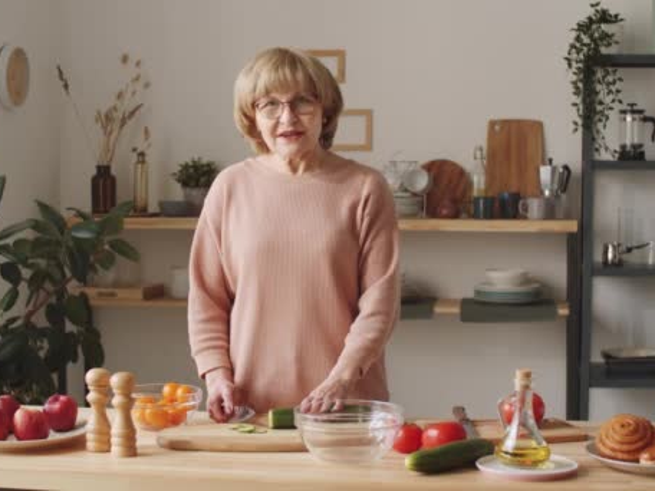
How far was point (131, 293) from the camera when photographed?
4.69 metres

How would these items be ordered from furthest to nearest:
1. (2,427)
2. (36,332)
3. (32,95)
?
1. (32,95)
2. (36,332)
3. (2,427)

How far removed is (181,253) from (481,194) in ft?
4.22

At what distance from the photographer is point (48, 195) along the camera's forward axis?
491cm

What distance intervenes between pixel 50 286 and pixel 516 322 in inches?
70.4

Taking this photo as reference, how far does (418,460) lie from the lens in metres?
1.93

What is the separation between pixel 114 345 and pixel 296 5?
5.37 ft

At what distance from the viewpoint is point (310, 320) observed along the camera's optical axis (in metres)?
2.38

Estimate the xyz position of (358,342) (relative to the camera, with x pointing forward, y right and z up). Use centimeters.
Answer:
(233, 6, -19)

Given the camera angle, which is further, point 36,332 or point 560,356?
point 560,356

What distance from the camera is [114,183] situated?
15.9 feet

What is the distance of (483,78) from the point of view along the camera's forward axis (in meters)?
4.69

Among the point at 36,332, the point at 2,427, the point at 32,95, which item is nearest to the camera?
the point at 2,427

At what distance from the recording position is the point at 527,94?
15.3 feet

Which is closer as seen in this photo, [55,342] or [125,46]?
[55,342]

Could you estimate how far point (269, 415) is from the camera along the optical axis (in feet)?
7.39

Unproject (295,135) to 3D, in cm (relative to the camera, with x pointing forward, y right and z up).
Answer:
(232, -6, 22)

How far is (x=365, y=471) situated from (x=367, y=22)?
10.1ft

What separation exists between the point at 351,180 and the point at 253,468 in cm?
70

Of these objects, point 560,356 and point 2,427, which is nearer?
point 2,427

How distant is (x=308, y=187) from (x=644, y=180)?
2576 millimetres

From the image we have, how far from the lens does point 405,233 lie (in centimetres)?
481

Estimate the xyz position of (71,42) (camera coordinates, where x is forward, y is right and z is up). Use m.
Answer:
(4.95, -1.08, 0.86)
